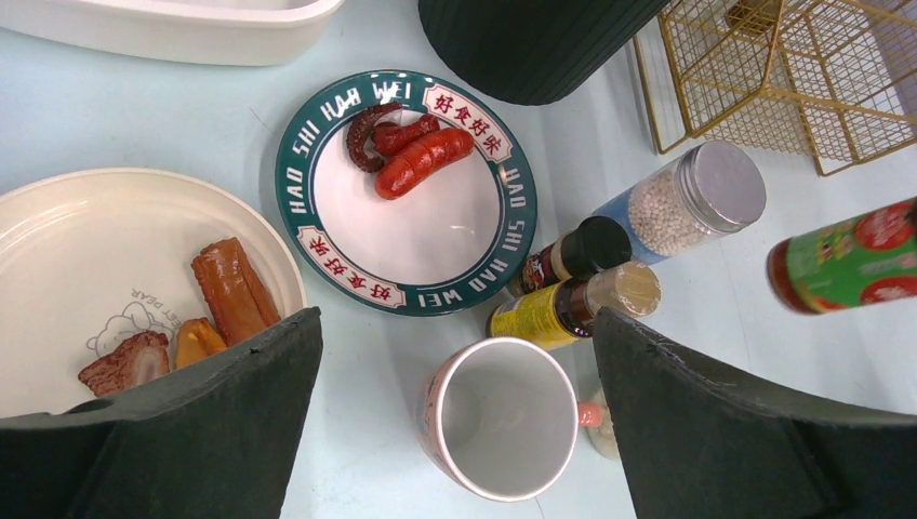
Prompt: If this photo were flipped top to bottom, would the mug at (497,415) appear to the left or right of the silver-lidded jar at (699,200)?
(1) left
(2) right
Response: 1

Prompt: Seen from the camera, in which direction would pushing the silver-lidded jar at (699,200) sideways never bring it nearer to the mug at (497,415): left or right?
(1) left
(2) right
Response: 2

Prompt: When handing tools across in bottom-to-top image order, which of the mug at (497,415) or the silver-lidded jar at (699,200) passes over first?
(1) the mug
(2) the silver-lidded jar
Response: 1

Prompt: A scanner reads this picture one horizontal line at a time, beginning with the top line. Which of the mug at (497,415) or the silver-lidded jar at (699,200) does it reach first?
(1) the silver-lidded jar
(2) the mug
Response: 1

